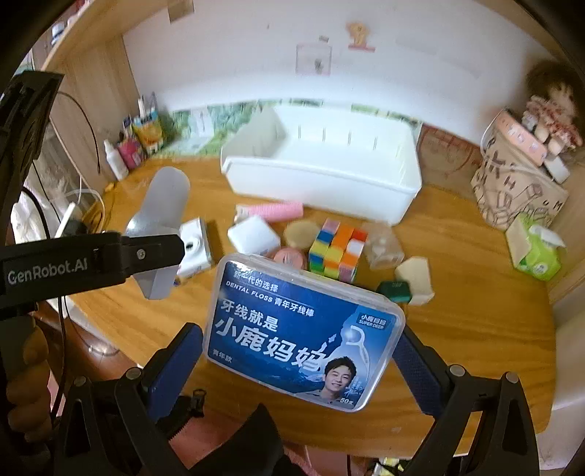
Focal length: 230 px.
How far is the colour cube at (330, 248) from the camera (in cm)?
25.4
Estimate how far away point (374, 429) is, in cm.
18.3
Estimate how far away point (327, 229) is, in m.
0.262
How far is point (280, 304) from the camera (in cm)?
9.6
